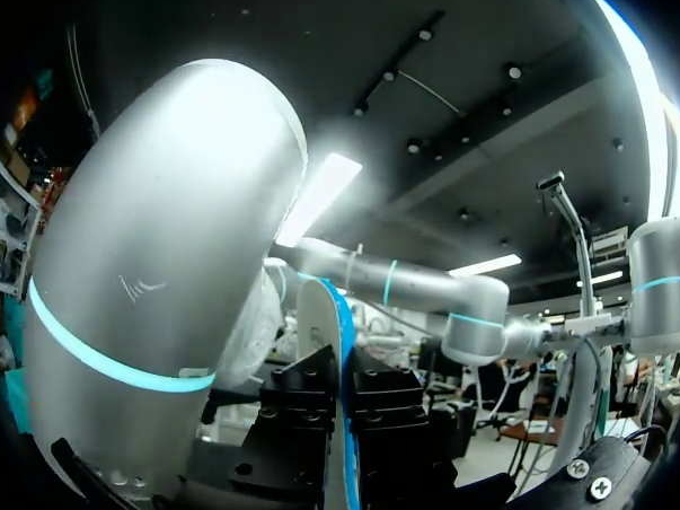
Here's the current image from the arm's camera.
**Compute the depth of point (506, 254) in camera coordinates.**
Point (506, 254) is at a depth of 3.32 metres.

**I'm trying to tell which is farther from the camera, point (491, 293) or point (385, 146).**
Depth comparison of point (491, 293) and point (385, 146): the farther is point (385, 146).

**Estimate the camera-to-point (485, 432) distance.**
In camera coordinates, point (485, 432) has a depth of 1.88 metres.

